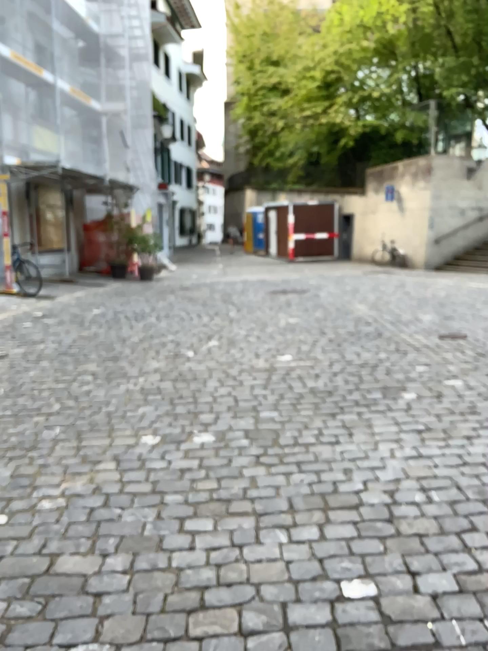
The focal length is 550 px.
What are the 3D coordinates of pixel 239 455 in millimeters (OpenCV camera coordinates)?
(-36, 769, 3197)

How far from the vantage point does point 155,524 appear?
8.23ft

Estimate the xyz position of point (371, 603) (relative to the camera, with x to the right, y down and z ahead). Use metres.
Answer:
(0.45, 0.99, 1.94)

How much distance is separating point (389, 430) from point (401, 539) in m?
1.20

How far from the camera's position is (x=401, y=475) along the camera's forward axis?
286 cm

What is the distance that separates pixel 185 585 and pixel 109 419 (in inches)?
76.5

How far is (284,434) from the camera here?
3.47 m

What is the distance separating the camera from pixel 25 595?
2.09m

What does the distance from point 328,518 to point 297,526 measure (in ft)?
0.50

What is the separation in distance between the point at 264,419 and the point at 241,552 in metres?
1.52

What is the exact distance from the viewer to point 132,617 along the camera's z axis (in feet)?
6.32

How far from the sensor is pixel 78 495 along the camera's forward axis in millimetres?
2805

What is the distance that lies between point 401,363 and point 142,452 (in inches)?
102

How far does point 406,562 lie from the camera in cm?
216

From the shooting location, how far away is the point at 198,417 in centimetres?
384

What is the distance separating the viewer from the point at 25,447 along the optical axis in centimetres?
345

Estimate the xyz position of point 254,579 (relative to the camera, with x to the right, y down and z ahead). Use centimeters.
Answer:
(4, 98, 210)
